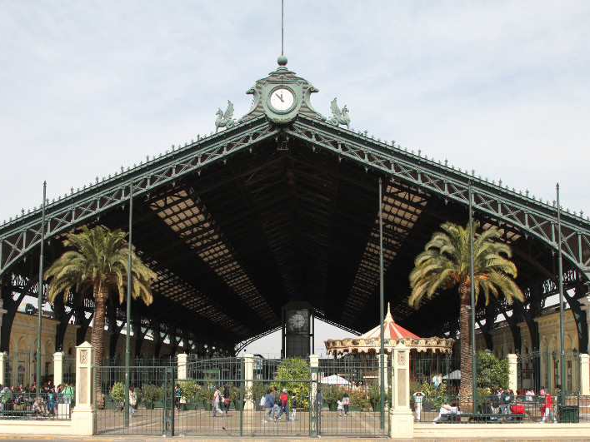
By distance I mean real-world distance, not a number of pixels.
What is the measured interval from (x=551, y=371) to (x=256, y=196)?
20.5 metres

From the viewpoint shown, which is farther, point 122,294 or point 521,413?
point 122,294

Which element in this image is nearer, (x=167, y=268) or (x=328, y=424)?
(x=328, y=424)

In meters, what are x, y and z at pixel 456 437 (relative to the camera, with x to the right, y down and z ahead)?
(5.25, 7.05, 28.18)

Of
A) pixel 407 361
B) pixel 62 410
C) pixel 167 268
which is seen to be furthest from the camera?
pixel 167 268

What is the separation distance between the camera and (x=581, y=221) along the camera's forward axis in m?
44.1

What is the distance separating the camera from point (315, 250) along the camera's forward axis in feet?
238

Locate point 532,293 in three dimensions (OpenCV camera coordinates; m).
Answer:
(15.08, 4.61, 55.03)

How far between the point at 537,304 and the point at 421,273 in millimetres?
13770

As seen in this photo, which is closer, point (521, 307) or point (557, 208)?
point (557, 208)

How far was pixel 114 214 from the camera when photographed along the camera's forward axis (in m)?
48.4

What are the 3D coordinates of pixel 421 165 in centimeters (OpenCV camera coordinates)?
(638, -282, 4371)

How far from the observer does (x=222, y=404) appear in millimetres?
42507

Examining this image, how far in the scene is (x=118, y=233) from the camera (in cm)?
4546

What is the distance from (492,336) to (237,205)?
85.8 feet

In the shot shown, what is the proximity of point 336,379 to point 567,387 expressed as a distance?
1533cm

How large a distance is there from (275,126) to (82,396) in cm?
1856

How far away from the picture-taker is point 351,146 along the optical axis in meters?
43.2

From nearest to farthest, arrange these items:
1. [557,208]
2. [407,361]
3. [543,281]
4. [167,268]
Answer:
[407,361] → [557,208] → [543,281] → [167,268]

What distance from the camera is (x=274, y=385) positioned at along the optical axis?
42.7 meters

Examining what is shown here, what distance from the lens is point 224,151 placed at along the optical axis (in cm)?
4348

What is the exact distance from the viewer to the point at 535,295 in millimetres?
54283

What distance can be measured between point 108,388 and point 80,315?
1269cm
